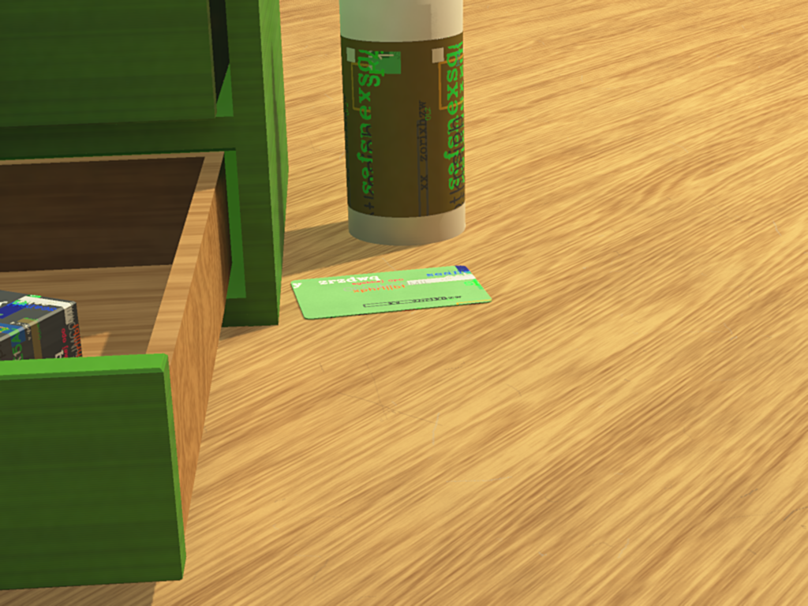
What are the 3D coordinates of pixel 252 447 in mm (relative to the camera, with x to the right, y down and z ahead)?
(-54, 51, 498)

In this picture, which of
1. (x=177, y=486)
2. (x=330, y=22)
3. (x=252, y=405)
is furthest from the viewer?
(x=330, y=22)

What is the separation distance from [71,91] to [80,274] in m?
0.104

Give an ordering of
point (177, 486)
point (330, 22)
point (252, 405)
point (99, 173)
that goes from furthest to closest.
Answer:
1. point (330, 22)
2. point (99, 173)
3. point (252, 405)
4. point (177, 486)

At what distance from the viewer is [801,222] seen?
0.737m

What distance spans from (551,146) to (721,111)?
0.520ft

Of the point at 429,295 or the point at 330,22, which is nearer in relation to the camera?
the point at 429,295

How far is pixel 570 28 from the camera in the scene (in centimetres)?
135.8

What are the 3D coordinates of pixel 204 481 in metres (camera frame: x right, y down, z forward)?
(-0.068, 0.061, 0.474)

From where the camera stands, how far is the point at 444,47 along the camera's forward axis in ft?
2.264

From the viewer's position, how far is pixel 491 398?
533 millimetres

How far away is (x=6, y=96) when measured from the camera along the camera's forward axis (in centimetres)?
56.1

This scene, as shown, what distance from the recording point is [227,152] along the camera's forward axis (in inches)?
33.87

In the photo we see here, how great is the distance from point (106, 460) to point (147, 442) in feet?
0.040

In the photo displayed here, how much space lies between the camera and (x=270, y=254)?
0.602m

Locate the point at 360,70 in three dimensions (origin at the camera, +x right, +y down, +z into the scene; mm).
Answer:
(-22, -115, 694)

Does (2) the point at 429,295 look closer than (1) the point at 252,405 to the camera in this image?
No

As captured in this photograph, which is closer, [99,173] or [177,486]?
[177,486]

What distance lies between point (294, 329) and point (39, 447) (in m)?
0.245

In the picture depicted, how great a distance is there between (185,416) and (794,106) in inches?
27.29

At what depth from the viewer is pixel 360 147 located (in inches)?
27.89

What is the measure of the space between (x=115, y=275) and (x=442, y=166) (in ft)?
0.584

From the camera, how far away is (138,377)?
1.195 ft
